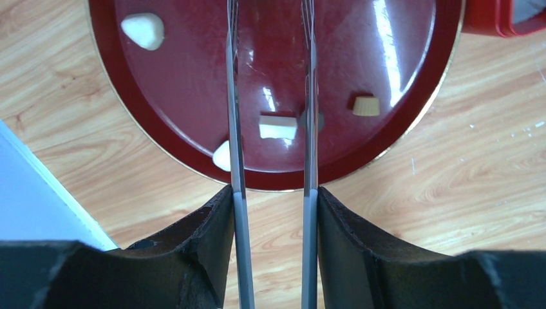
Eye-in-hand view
How much more must the gripper move forward for its fingers to be level with the white block near x=143, y=29?
0.149 meters
Hey, is the hand aimed at the round plate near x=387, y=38 to within about 0.04 meters?
no
Still short of the round plate after the jaws advance 0.3 meters straight ahead?
no
left or right of the jaws: the white block near x=143, y=29
left
